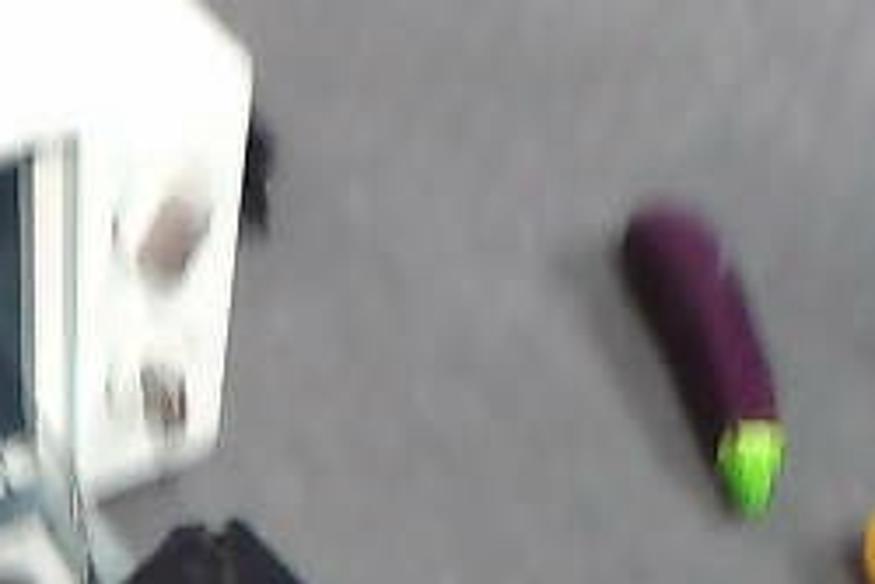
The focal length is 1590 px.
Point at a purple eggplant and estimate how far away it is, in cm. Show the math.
Position in the image: (684, 285)
Edge pixels: (673, 373), (759, 334)
Size in the image = √((759 − 673)² + (373 − 334)²) = 94 px
Actual size ≈ 4.0 cm
Distance from the camera = focal length × actual size / size in the image = 1590 × 4.0 / 94 = 67.7 cm
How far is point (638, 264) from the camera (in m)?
0.738
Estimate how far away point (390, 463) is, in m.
0.661
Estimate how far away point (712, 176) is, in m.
0.825
